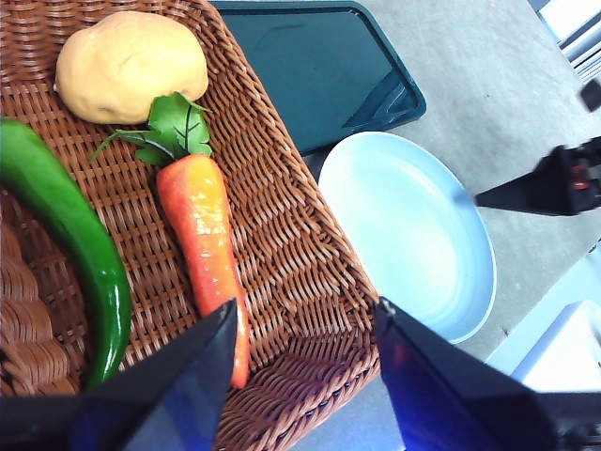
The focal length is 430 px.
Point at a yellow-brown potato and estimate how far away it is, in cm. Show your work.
Location: (132, 64)
Edge pixels: (60, 97), (196, 39)
Size in the image = sqrt((196 - 60)^2 + (97 - 39)^2) = 148 px
Real size: about 9.1 cm
Depth = focal length * real size / size in the image = 430 * 9.1 / 148 = 26.4 cm
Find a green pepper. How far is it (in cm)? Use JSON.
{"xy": [70, 230], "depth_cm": 22.2}
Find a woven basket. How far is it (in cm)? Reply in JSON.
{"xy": [300, 283], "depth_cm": 29.2}
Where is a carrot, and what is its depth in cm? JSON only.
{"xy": [202, 248], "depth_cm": 25.2}
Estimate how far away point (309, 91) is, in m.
0.421
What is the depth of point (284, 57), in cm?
42.2
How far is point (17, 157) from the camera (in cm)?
22.2
